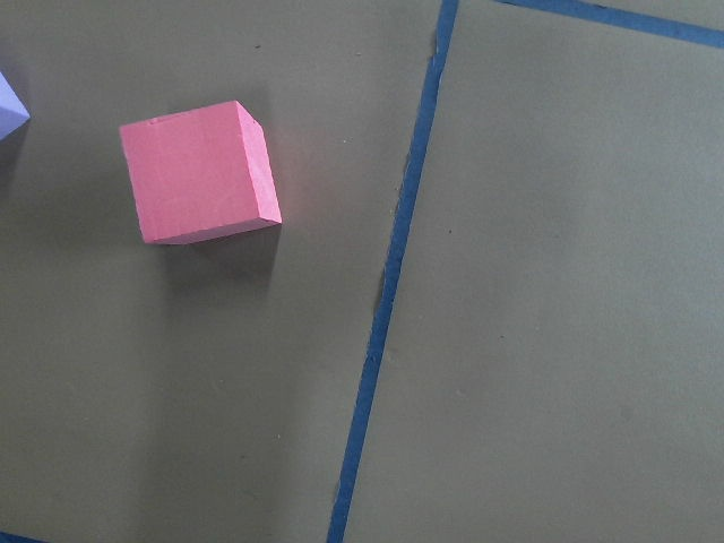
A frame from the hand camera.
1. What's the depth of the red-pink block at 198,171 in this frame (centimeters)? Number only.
26.4
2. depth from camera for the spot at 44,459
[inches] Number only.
13.1
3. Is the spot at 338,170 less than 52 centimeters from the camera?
yes
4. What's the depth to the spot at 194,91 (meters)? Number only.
0.323
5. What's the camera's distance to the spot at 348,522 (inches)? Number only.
13.0
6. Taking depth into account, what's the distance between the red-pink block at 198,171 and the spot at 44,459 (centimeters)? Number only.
22.0
